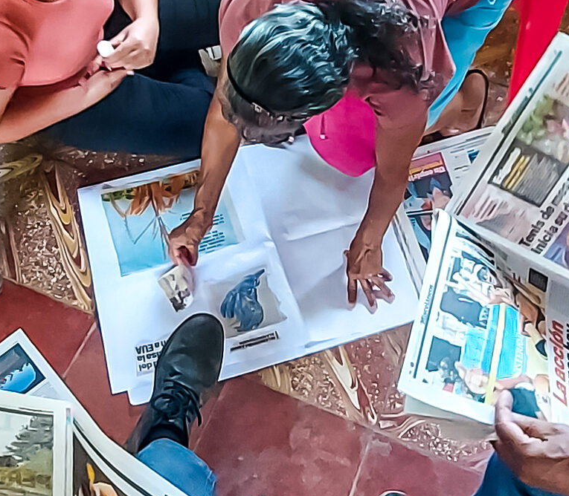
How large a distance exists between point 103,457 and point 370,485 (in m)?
0.50

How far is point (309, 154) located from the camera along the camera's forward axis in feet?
4.30

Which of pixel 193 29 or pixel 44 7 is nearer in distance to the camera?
pixel 44 7

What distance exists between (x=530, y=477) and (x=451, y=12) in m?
0.59

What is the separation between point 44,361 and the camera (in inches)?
46.7

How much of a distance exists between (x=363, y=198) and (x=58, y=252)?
50cm

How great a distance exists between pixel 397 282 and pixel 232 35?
0.51m

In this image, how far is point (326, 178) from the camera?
130cm

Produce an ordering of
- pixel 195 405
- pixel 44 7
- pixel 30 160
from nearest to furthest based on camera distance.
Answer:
1. pixel 44 7
2. pixel 195 405
3. pixel 30 160

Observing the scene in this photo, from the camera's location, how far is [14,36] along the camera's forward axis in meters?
0.94

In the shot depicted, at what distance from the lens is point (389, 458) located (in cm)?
116

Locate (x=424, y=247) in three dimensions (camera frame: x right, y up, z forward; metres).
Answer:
(0.22, 0.00, 1.27)

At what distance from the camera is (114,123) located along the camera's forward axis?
3.96 ft

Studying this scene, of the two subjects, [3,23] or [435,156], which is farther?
[435,156]

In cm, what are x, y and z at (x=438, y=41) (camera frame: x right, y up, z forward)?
(17, 23, 89)

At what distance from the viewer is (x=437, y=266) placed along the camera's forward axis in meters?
0.87

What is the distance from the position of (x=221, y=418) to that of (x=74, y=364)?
0.78 feet

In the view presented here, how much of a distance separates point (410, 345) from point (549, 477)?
17cm

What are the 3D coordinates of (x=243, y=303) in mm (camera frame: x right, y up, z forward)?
(-63, -84, 1214)

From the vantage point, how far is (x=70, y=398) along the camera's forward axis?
3.33 feet

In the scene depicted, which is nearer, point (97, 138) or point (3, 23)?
point (3, 23)

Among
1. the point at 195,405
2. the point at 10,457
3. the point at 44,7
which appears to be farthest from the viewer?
the point at 195,405

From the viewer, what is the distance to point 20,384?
116 centimetres
